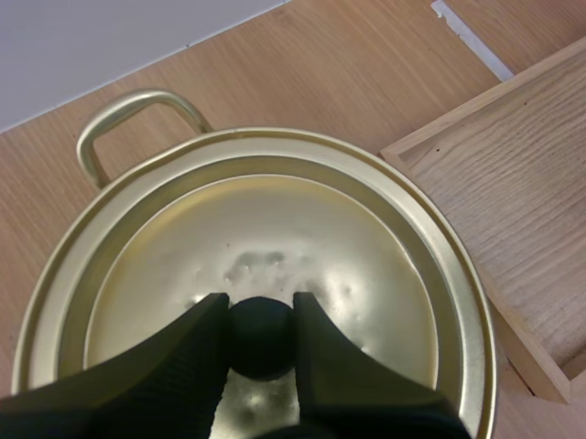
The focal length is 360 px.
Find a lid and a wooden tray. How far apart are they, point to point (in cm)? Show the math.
Lid: at (247, 212), depth: about 14.5 cm
Wooden tray: at (499, 162), depth: about 22.7 cm
Offset in the image plane: about 15.3 cm
Depth offset = 22.7 - 14.5 = 8.2 cm
Distance = sqrt(offset in the image plane^2 + depth offset^2) = sqrt(15.3^2 + 8.2^2) = 17.4 cm
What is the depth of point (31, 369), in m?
0.127
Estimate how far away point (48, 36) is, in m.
0.259
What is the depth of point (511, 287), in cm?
20.4
